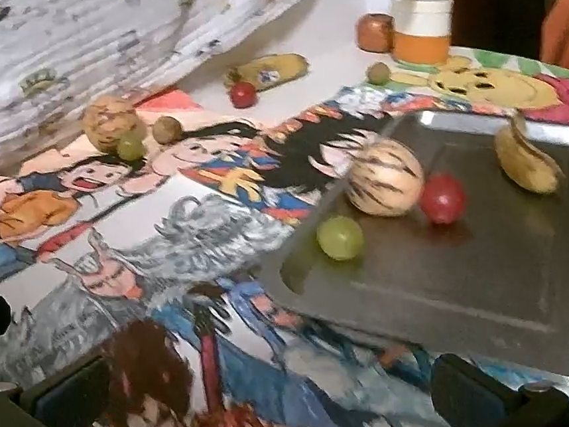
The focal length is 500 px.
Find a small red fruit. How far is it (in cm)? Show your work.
Position in the image: (443, 198)
Edge pixels: (442, 174), (442, 224)
Size in pixels = 224 − 174 = 50 px
True size ≈ 3.2 cm
Distance = focal length × true size ÷ size in pixels = 500 × 3.2 ÷ 50 = 32.0 cm
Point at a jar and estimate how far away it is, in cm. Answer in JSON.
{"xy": [424, 16], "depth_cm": 58.0}
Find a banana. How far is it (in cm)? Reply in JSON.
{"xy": [535, 172], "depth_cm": 31.3}
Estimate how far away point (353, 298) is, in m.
0.258
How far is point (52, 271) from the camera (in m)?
0.300
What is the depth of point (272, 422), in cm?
20.5
